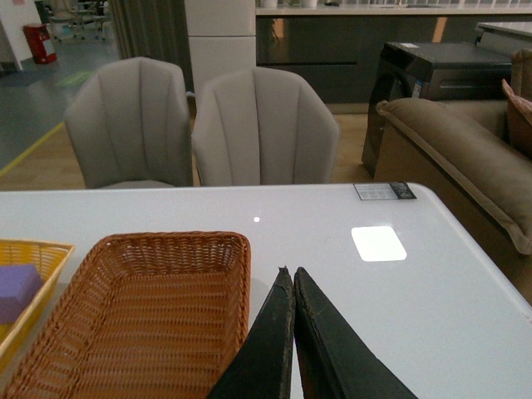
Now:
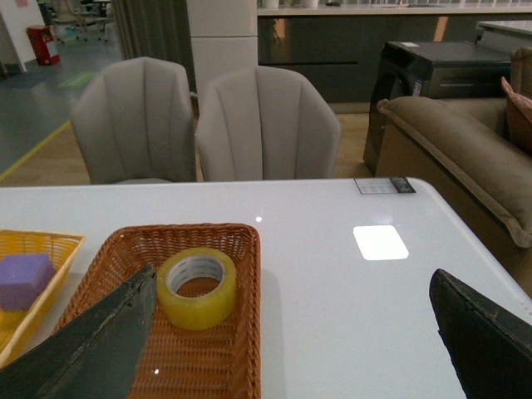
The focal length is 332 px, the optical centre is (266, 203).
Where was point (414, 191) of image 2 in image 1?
[414, 197]
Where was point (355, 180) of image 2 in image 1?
[354, 185]
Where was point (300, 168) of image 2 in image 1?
[298, 171]
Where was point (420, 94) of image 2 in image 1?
[419, 96]
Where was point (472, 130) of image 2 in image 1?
[473, 133]
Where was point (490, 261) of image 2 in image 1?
[492, 270]
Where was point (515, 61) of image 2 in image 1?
[516, 62]
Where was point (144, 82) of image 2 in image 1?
[139, 83]
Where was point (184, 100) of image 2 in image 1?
[181, 101]
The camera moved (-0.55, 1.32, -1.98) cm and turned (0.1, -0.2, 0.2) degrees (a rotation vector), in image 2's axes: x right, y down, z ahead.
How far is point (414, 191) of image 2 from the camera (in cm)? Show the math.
Same point in image 1: (414, 197)
Lens distortion: small
Without the rotation = (414, 197) rotated by (-0.1, 0.2, -0.2) degrees = (415, 197)
Shift in y = 197 - 191 = 6 px, too small to triangulate
Depth by eye ≈ 80.5 cm
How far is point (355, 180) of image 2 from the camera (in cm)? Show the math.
Same point in image 1: (354, 185)
Lens distortion: small
Without the rotation = (354, 185) rotated by (-0.1, 0.2, -0.2) degrees = (355, 185)
Shift in y = 185 - 180 = 5 px, too small to triangulate
Depth by eye ≈ 85.1 cm
